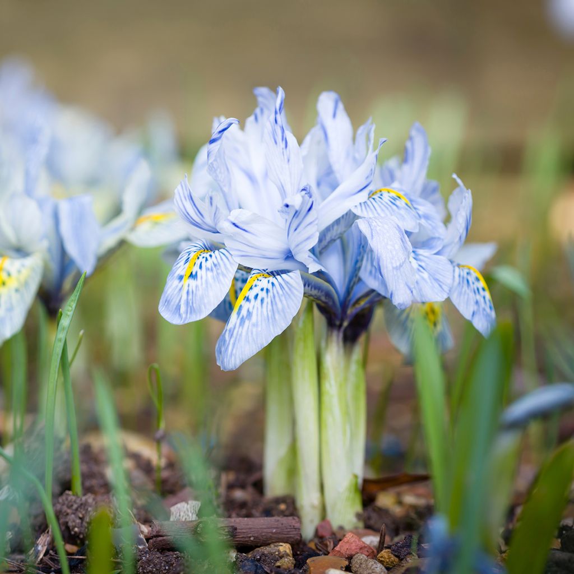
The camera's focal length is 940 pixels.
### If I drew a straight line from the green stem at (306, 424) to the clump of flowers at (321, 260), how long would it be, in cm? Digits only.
5

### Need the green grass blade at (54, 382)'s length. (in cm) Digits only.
6

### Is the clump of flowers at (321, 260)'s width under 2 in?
No

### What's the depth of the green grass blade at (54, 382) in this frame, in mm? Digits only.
249

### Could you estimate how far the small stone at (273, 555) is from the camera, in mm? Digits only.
259

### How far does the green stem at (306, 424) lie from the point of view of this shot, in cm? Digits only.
28

